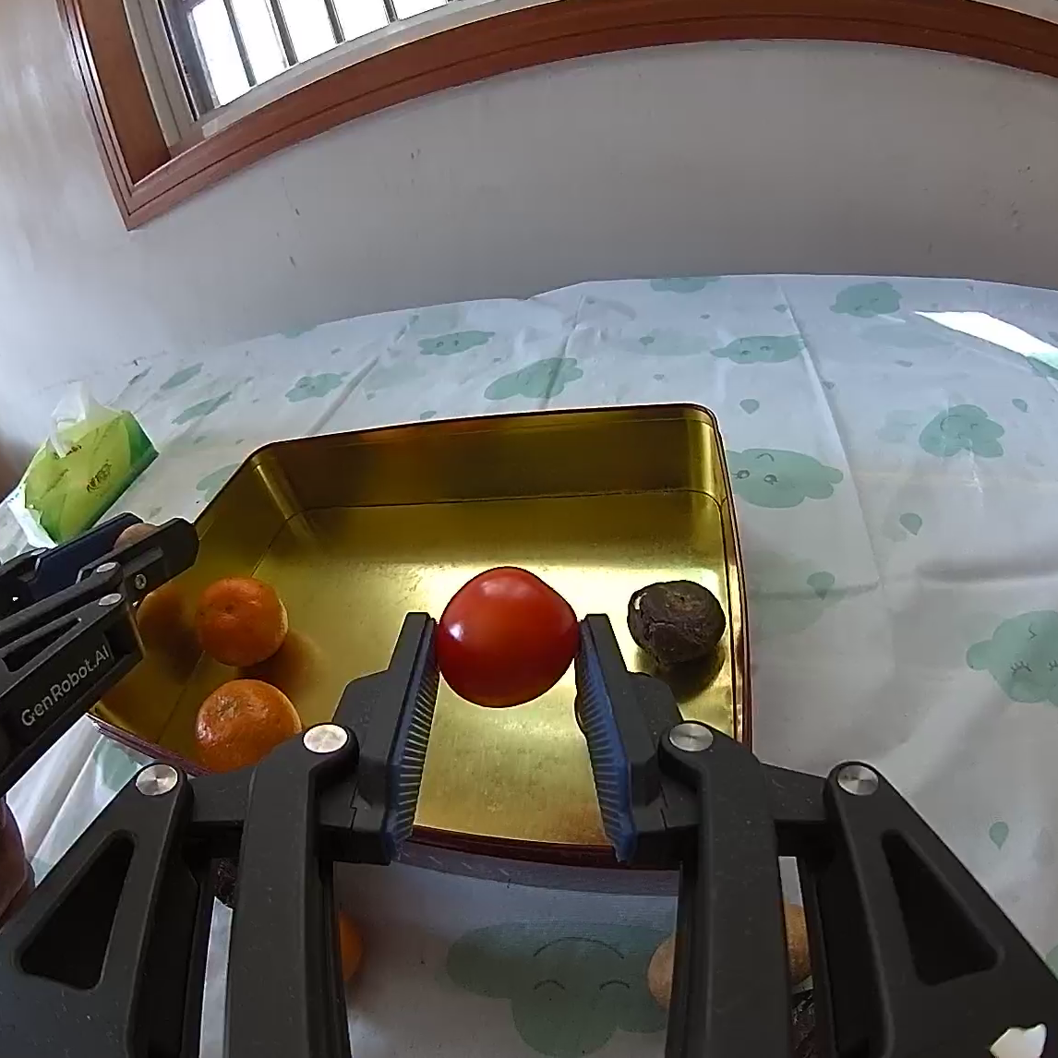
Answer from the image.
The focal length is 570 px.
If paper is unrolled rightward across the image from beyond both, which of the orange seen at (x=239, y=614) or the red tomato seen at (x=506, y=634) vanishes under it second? The red tomato.
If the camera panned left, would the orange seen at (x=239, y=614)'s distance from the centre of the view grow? No.
